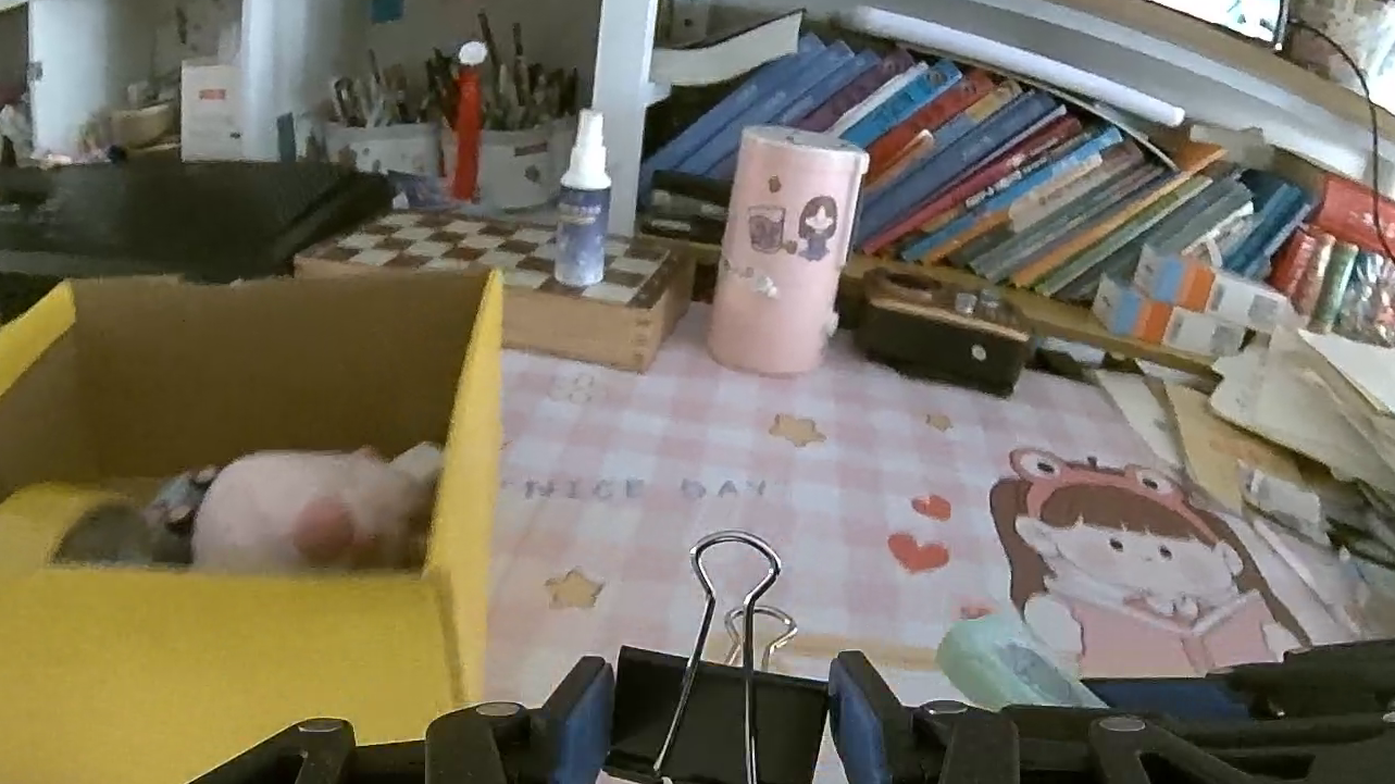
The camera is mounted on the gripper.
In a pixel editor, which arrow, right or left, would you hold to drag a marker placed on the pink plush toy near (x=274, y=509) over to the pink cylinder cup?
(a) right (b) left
(a)
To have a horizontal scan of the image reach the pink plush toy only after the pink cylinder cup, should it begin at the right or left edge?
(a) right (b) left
(a)
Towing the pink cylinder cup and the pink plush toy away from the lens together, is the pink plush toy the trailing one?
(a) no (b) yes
(b)
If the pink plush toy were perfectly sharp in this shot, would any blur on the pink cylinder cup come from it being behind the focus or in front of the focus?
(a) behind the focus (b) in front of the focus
(a)
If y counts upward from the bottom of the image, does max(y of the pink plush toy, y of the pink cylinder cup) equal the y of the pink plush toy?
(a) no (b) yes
(a)
